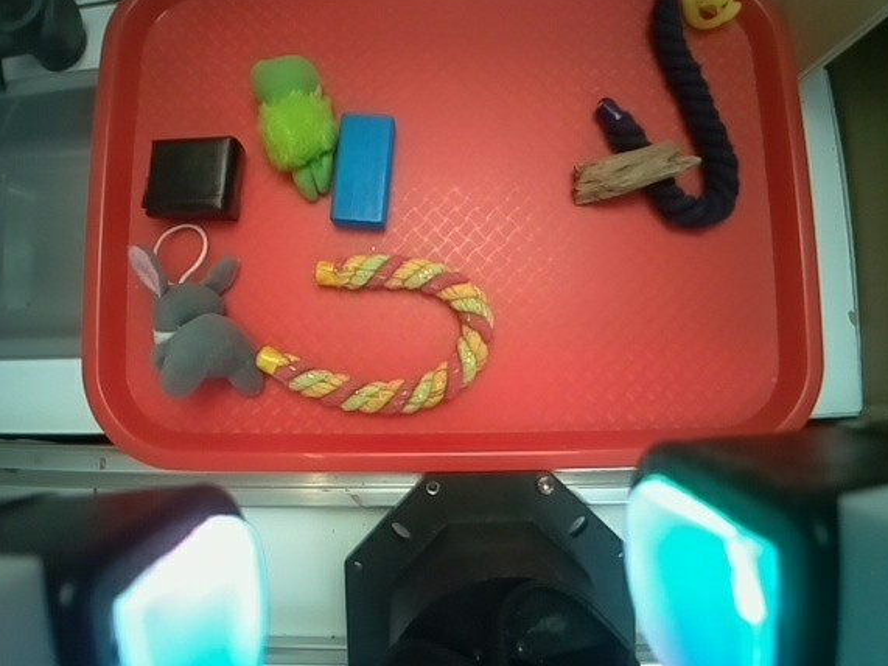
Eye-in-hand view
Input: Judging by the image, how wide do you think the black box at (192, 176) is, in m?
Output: 0.05 meters
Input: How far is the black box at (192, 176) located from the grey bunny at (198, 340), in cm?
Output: 9 centimeters
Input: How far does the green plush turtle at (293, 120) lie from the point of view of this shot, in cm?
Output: 26 centimeters
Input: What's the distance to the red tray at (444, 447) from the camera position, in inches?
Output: 10 inches
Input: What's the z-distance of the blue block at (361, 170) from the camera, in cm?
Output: 27 centimeters
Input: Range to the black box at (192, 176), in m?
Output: 0.26 meters
